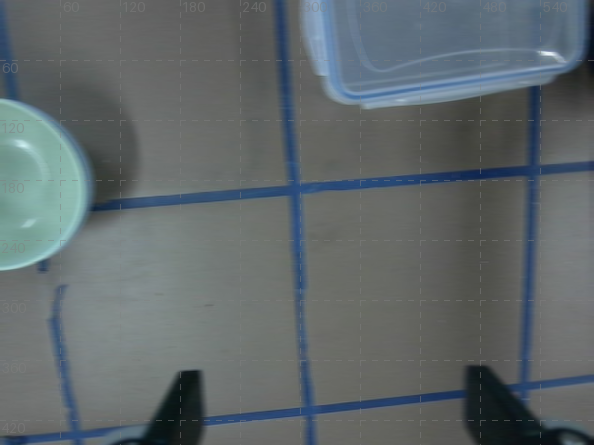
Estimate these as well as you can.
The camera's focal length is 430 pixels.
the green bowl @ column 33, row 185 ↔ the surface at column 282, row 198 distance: 9.0 inches
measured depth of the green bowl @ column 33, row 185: 15.4 inches
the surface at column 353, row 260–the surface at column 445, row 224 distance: 3.9 inches
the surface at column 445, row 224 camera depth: 17.0 inches
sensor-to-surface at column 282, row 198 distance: 16.5 inches
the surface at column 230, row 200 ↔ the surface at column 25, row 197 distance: 7.3 inches
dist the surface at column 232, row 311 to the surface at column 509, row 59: 13.4 inches
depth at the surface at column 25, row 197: 15.5 inches
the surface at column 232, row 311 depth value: 17.2 inches
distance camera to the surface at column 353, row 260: 17.1 inches
